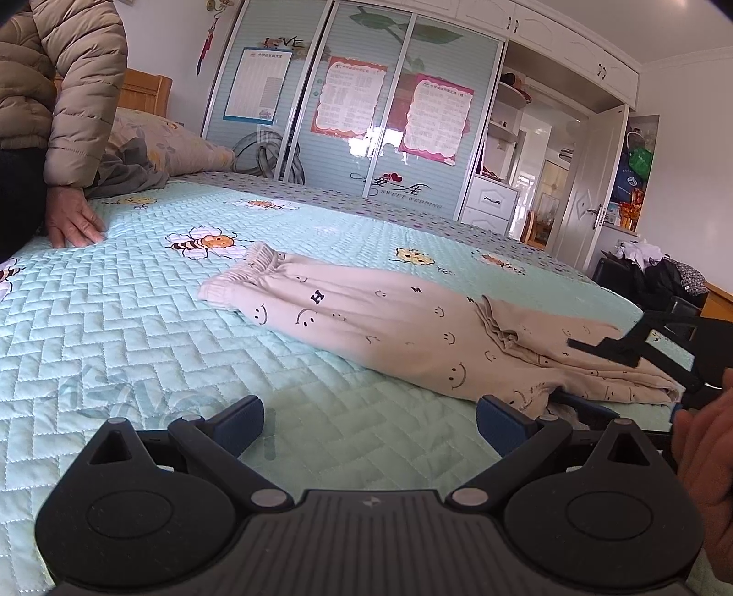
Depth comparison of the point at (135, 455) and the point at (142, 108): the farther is the point at (142, 108).
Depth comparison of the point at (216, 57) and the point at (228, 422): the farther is the point at (216, 57).
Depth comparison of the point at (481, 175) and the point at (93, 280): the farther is the point at (481, 175).
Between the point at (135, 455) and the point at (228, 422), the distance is 42 millimeters.
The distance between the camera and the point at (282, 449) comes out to 151 millimeters.
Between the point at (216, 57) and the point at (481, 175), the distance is 2259 millimeters.
